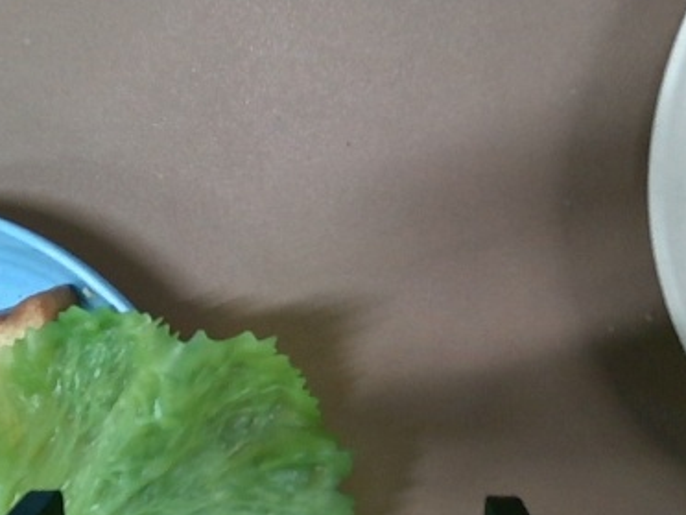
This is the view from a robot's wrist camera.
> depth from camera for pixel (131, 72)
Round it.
21 centimeters
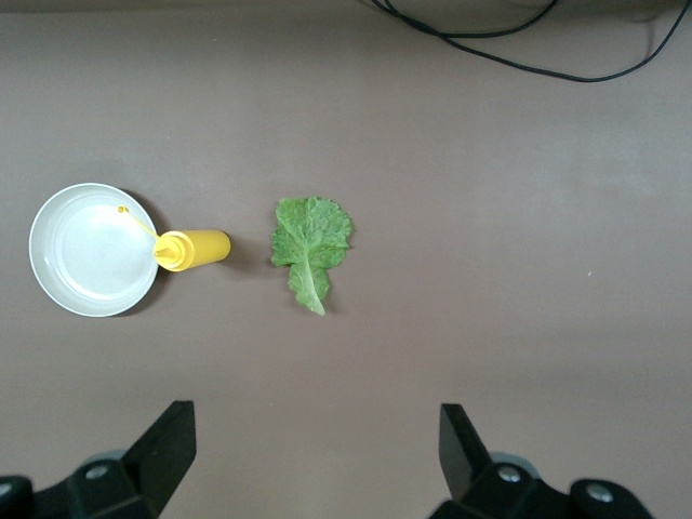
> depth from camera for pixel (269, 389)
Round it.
64 centimeters
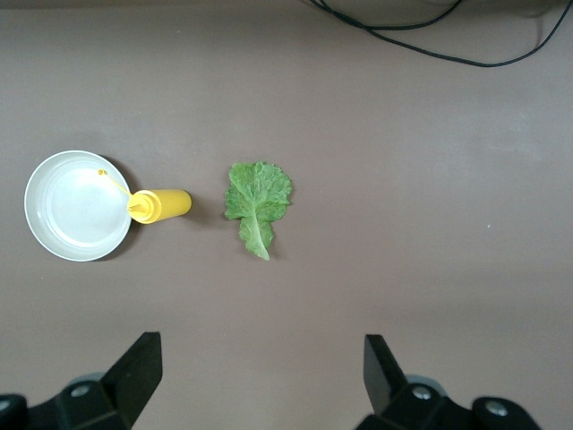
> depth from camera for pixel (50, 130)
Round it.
63 centimeters
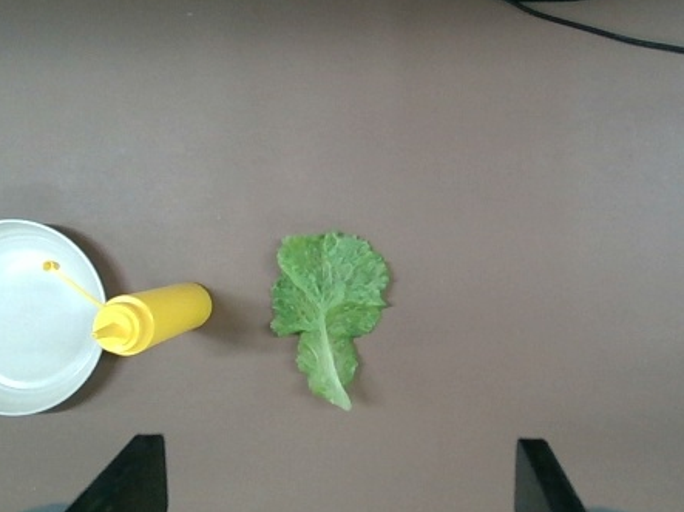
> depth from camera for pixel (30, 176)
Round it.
64 centimeters
